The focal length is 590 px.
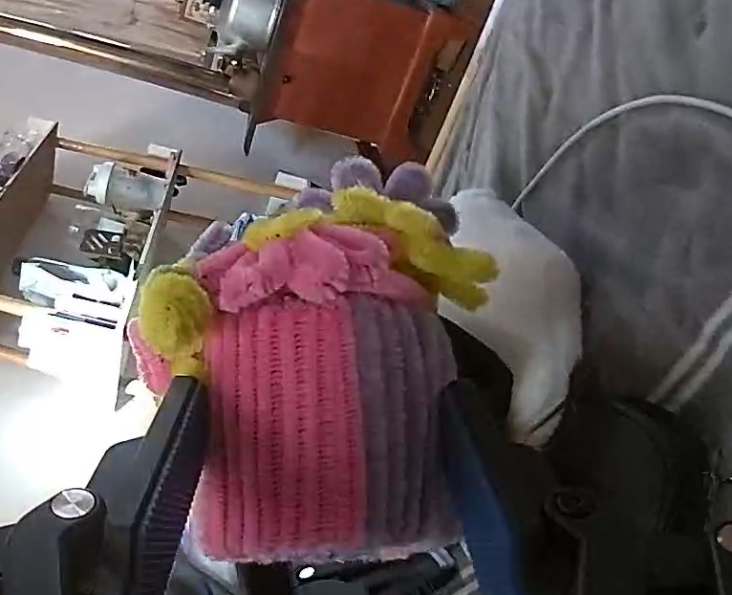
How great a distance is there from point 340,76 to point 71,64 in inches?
40.17

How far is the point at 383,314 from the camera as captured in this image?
0.396 ft

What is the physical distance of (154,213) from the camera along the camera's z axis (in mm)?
1073

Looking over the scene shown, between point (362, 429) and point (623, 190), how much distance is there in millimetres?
242

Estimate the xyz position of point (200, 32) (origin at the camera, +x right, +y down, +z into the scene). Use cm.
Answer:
(-67.6, -108.7, 216.7)

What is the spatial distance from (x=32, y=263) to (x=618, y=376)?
0.88 meters

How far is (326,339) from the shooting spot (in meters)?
0.12

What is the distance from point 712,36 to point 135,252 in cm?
94.8

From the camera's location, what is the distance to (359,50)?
4.749 ft

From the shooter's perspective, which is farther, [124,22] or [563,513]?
[124,22]

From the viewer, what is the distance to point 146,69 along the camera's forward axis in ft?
4.84

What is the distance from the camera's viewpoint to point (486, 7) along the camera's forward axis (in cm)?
140.0

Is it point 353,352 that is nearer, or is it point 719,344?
point 353,352

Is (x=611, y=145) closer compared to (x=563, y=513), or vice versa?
(x=563, y=513)

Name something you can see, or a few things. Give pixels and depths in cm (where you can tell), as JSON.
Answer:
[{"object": "white cable", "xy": [663, 100]}, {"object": "pink-and-purple knitted toy", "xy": [315, 413], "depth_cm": 11.0}]

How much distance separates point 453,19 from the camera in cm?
143.6

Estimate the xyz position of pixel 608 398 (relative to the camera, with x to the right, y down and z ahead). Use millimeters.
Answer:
(107, 46, 242)

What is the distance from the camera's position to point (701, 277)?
0.23m
